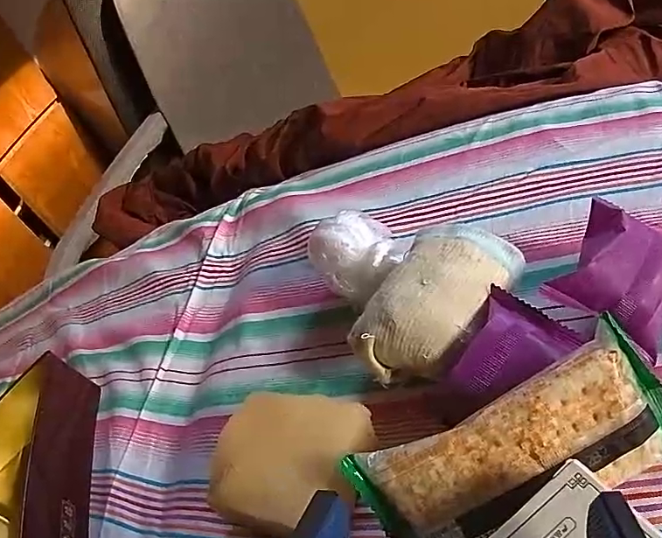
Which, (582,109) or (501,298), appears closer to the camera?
(501,298)

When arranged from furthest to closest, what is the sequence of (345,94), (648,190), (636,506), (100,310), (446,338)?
(345,94)
(100,310)
(648,190)
(446,338)
(636,506)

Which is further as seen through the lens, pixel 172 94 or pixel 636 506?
pixel 172 94

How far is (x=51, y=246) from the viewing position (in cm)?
129.6

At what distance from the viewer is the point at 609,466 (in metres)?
0.15

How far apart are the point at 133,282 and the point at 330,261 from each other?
0.27 meters

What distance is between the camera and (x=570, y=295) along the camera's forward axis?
0.19m

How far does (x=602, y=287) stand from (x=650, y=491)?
0.262ft

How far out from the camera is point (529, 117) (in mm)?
333

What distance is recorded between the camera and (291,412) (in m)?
0.21

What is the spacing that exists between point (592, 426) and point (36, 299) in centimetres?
71.7

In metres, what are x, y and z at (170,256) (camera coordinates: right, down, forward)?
(-0.145, -0.014, 0.468)

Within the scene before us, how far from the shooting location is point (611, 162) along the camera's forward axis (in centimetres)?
27.0

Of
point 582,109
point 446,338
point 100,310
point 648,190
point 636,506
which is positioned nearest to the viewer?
point 636,506

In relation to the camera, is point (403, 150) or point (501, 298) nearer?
point (501, 298)

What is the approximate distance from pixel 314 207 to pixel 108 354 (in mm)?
206

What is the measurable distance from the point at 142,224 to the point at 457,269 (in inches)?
19.18

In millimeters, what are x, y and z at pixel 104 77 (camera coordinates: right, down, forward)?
(-542, -449, 1117)

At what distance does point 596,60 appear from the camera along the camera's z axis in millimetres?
364

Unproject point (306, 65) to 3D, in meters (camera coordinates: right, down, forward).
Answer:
(-0.058, -0.359, 0.905)

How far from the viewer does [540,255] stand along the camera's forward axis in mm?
252

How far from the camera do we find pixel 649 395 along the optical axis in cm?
15.3
